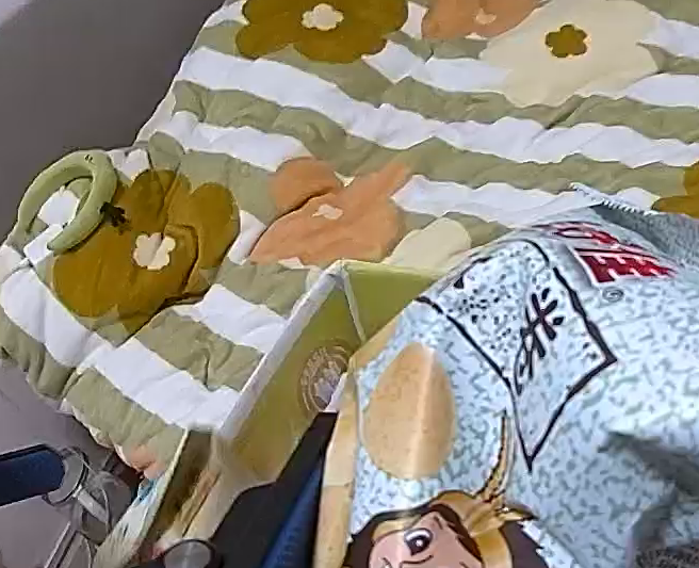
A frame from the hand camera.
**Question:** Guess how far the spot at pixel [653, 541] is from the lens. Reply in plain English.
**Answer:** From the viewpoint of this photo, the spot at pixel [653, 541] is 2.9 in away.

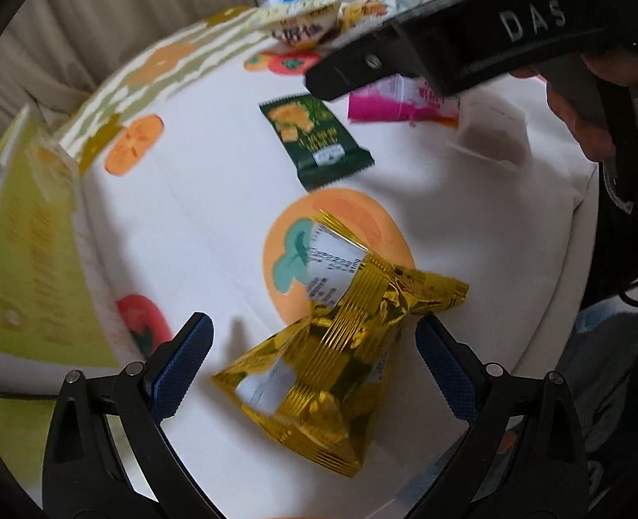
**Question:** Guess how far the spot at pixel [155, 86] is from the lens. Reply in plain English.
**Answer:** From the viewpoint of this photo, the spot at pixel [155, 86] is 19.9 in away.

